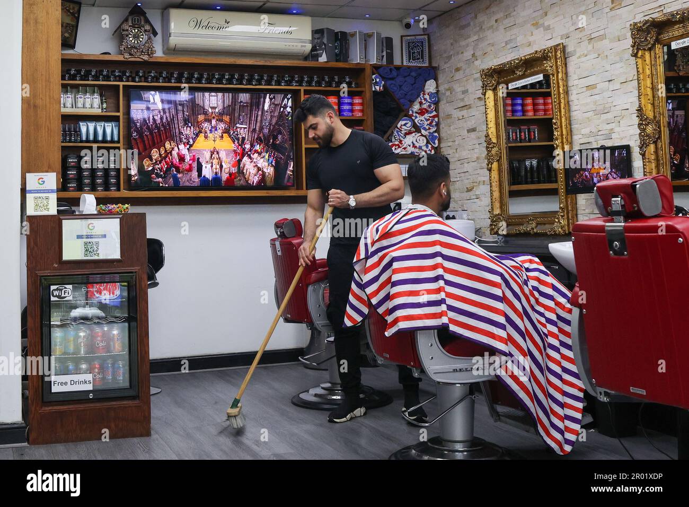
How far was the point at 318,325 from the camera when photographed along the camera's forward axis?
3807 mm

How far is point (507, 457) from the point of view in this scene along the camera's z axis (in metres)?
2.68

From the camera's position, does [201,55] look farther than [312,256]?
Yes

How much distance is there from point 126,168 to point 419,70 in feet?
7.75

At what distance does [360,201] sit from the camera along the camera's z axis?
345cm

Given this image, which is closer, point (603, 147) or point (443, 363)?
point (443, 363)

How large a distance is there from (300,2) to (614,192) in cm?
374

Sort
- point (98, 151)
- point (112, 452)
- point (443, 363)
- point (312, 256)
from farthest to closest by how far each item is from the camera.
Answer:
point (98, 151)
point (312, 256)
point (112, 452)
point (443, 363)

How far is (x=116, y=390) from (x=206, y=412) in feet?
1.98

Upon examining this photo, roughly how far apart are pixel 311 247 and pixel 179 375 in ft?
6.41

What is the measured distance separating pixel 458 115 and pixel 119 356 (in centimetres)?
320

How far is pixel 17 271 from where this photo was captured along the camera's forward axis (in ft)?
10.6

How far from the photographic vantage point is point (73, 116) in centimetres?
485

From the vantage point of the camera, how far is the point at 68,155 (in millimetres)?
4758

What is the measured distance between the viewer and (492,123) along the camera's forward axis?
4941mm

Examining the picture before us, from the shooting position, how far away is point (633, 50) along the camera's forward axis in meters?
3.79

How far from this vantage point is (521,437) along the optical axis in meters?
3.11

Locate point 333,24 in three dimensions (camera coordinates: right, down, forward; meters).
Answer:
(-0.09, -1.82, 5.58)

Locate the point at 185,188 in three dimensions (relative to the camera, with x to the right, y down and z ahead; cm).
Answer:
(-115, -47, 506)

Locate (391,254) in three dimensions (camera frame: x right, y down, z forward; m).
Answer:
(0.17, 0.00, 2.51)

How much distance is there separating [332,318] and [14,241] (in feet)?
5.07

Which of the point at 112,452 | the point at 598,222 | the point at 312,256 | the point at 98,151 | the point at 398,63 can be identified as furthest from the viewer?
the point at 398,63

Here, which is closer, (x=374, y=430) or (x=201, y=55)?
(x=374, y=430)
